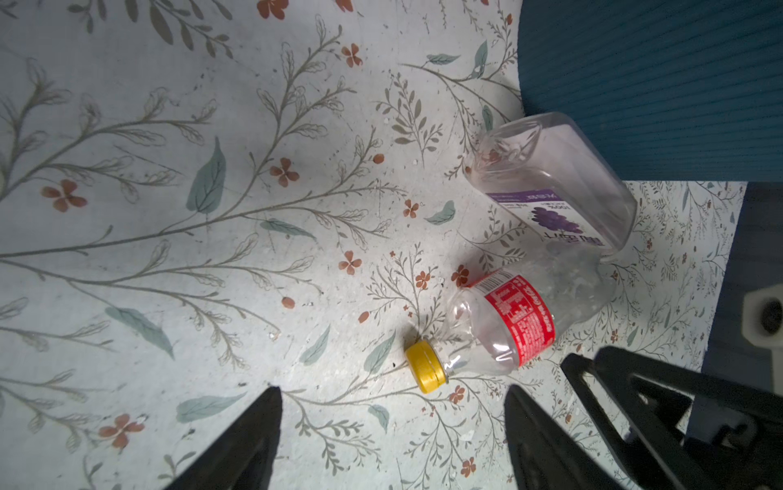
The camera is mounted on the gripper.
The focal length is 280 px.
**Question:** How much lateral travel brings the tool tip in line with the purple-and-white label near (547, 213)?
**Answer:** The left/right gap between the gripper fingers and the purple-and-white label near (547, 213) measures 116 millimetres right.

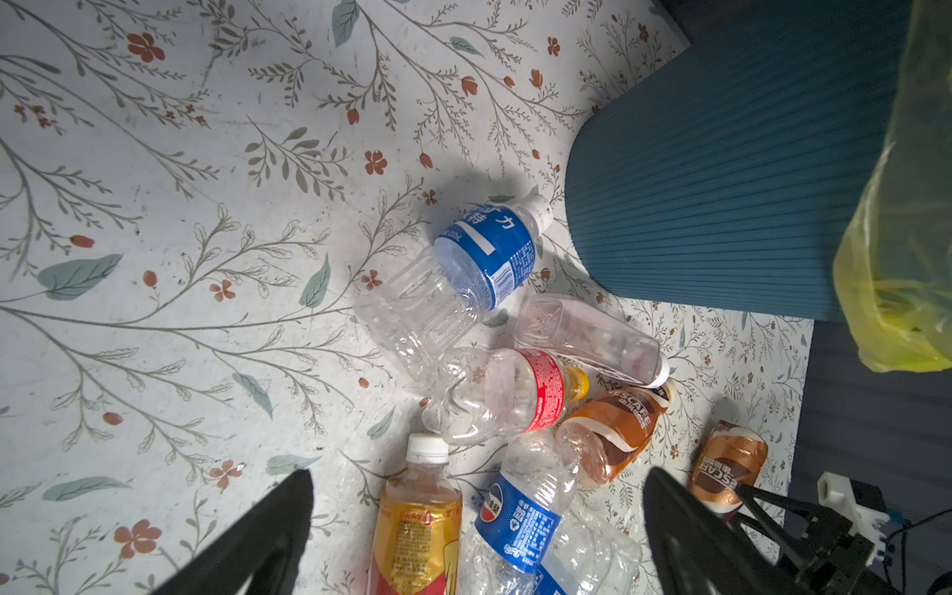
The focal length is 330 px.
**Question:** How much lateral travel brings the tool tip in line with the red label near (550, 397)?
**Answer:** The left/right gap between the gripper fingers and the red label near (550, 397) measures 58 millimetres right.

